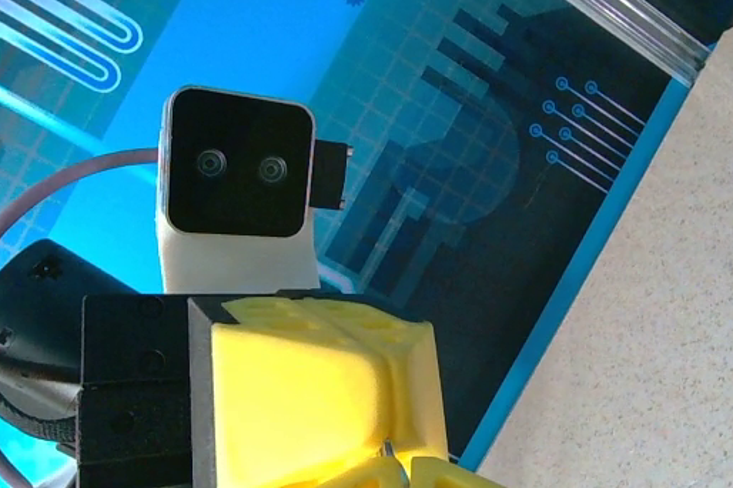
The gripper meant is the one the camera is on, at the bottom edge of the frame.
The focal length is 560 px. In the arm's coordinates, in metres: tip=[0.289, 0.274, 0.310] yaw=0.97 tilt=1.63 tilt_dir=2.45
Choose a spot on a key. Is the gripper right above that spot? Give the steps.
Key: at (390, 448)
Where the gripper would land: (408, 487)
Gap right in the image ≈ 0.002 m
Gap up in the image ≈ 0.004 m
Image right, in the arm's axes = (cos(yaw), sin(yaw)) = (cos(0.97), sin(0.97)) = (0.565, 0.825)
Image up, in the arm's axes = (-sin(yaw), cos(yaw)) = (-0.825, 0.565)
Move = gap right · image right + gap up · image up = 0.002 · (0.565, 0.825) + 0.004 · (-0.825, 0.565) = (-0.002, 0.004) m
Target = tip + move = (0.289, 0.274) + (-0.002, 0.004) = (0.287, 0.278) m
Length of the move = √((-0.002)² + 0.004²) = 0.004 m
Lined up (within 0.02 m)? 0.004 < 0.02, so yes
